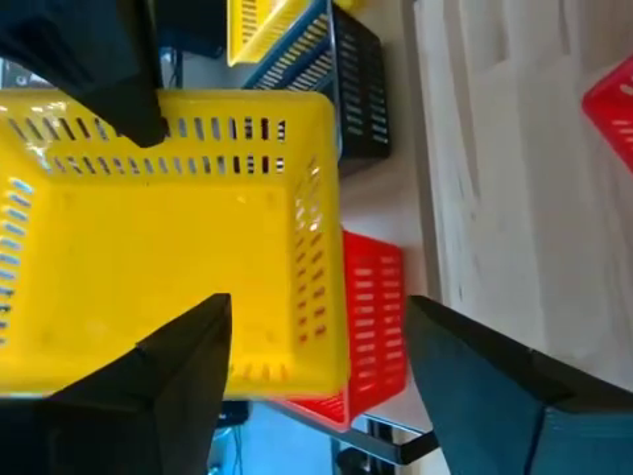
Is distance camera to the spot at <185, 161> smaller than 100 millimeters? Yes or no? No
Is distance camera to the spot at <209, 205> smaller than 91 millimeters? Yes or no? No
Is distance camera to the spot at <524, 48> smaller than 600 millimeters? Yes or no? Yes
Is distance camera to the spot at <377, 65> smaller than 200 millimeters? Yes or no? No
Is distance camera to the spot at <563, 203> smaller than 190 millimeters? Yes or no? No
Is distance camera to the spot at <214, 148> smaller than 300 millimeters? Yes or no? Yes
